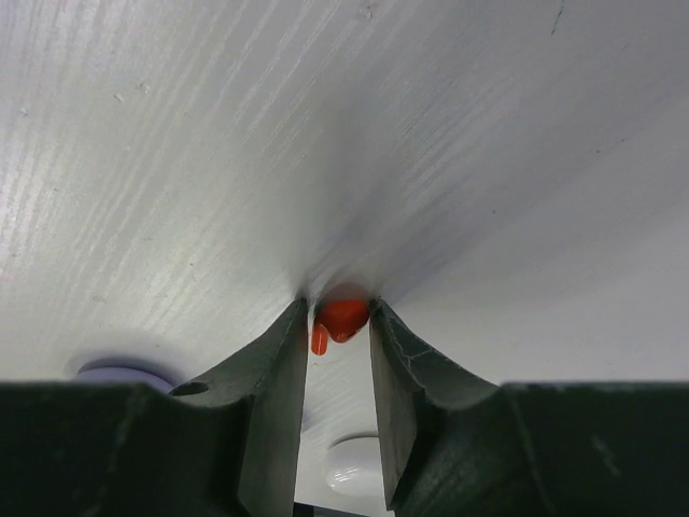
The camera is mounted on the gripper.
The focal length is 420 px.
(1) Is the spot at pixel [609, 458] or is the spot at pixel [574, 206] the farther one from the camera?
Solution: spot at pixel [574, 206]
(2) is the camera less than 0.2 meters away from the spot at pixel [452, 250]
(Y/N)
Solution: Y
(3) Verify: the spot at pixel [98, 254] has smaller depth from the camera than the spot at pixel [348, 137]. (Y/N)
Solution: N
